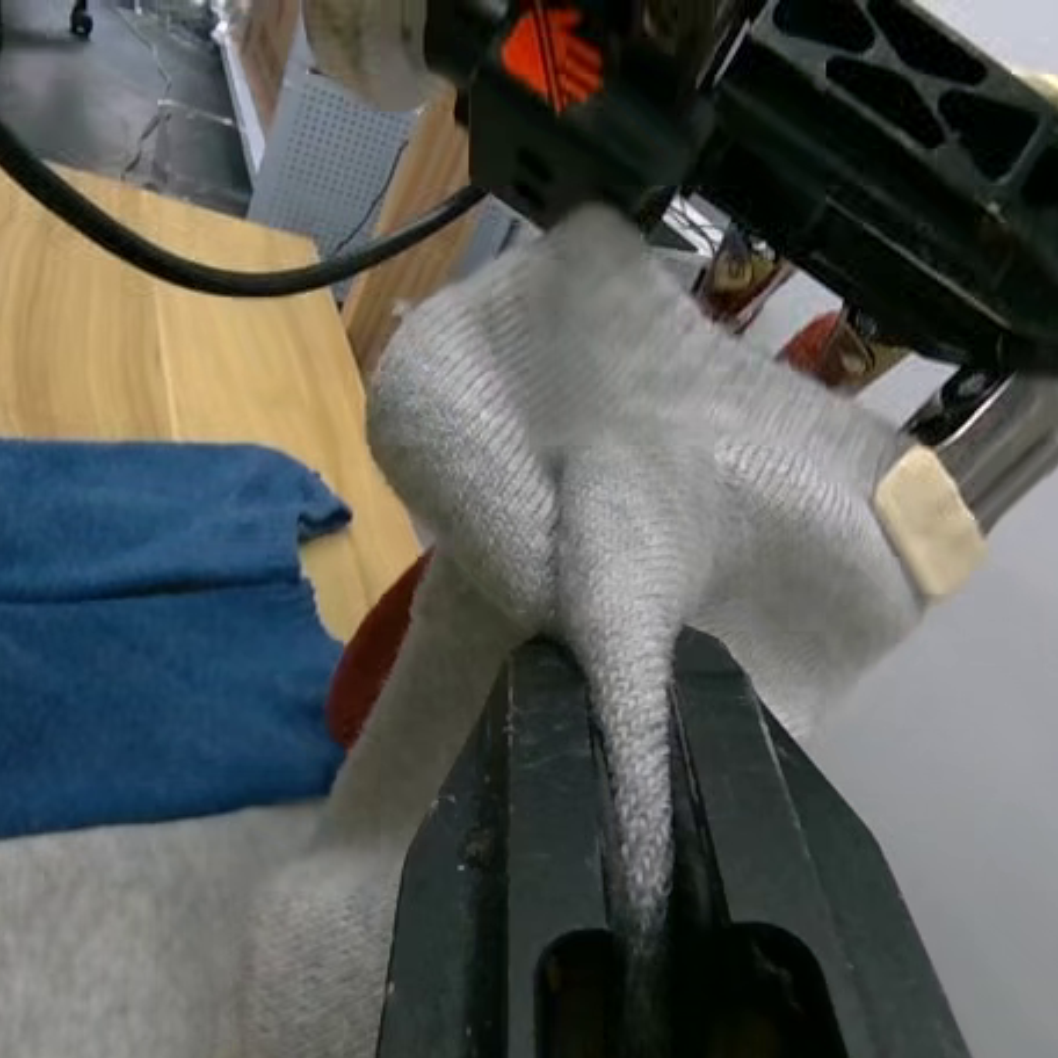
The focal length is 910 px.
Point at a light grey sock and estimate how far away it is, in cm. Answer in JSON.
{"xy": [52, 973], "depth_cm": 21.8}
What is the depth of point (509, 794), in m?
0.066
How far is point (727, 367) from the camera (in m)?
0.111
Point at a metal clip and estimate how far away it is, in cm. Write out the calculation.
Location: (1001, 428)
Endpoints: (959, 373), (1050, 469)
Size in the image = √((1050 − 959)² + (469 − 373)²) = 132 px
Actual size ≈ 1.8 cm
Depth = focal length × actual size ÷ size in the image = 910 × 1.8 ÷ 132 = 12.4 cm
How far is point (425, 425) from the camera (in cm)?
9.8
